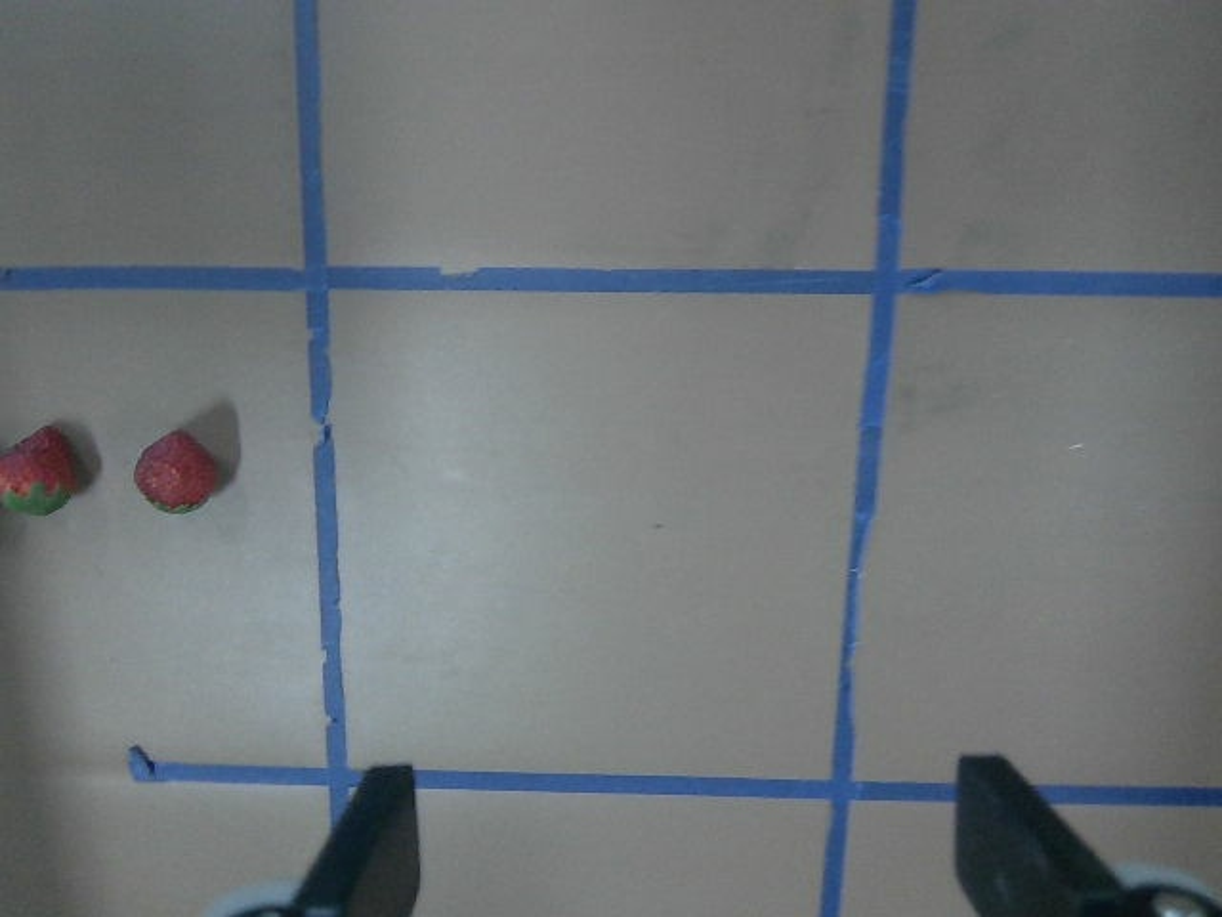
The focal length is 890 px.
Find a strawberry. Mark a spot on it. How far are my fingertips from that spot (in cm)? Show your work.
Where the fingertips would meet: pixel (680, 780), depth: about 16.0 cm
Strawberry: pixel (176, 469), depth: about 37.5 cm
Ahead = object depth - fingertip depth = 37.5 - 16.0 = 21.5 cm
Right of the fingertips: about -19.7 cm
Down from the fingertips: about -5.5 cm
Straight-line distance = sqrt(ahead^2 + right^2 + down^2) = sqrt(21.5^2 + (-19.7)^2 + (-5.5)^2) = 29.7 cm
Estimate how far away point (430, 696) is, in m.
0.421
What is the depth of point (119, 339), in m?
0.391
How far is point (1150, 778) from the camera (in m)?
0.418
